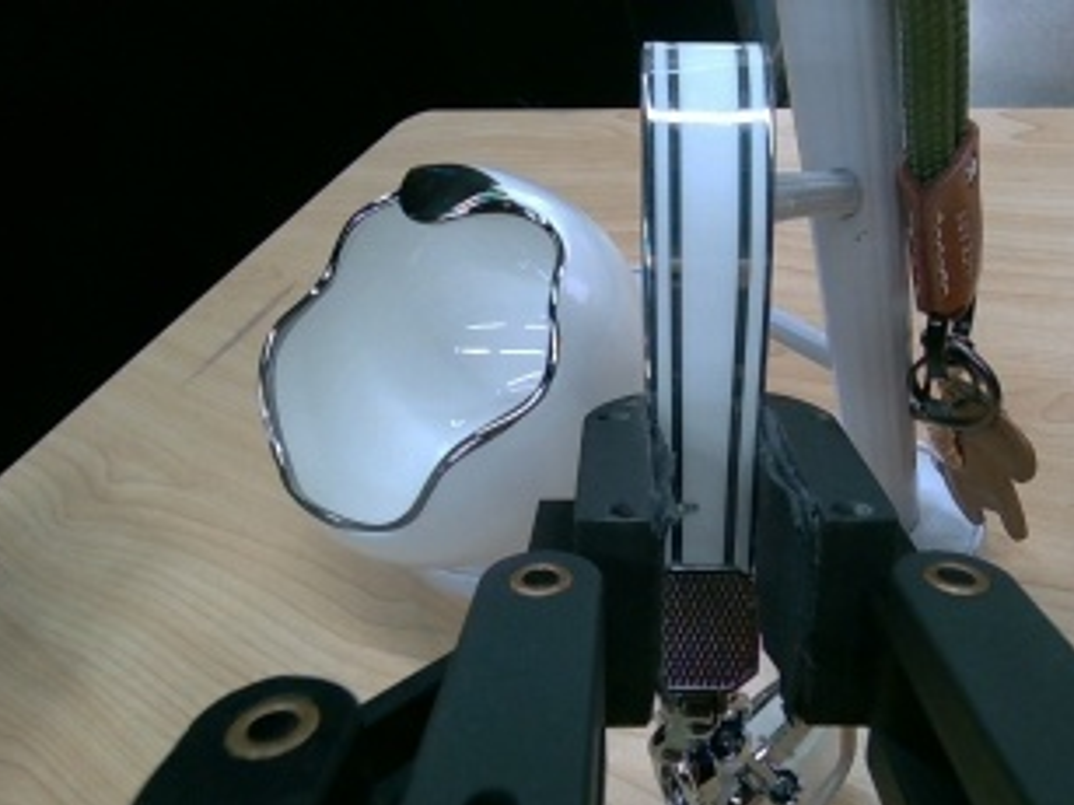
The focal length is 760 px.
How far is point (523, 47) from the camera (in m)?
1.393
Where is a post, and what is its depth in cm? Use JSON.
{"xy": [848, 211], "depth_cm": 14.5}
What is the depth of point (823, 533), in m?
0.077
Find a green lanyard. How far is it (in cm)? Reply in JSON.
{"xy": [935, 68], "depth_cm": 12.3}
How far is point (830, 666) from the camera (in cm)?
8.1
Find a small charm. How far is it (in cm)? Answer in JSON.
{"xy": [995, 470], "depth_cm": 19.1}
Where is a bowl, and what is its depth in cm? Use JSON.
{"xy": [428, 376], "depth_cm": 29.8}
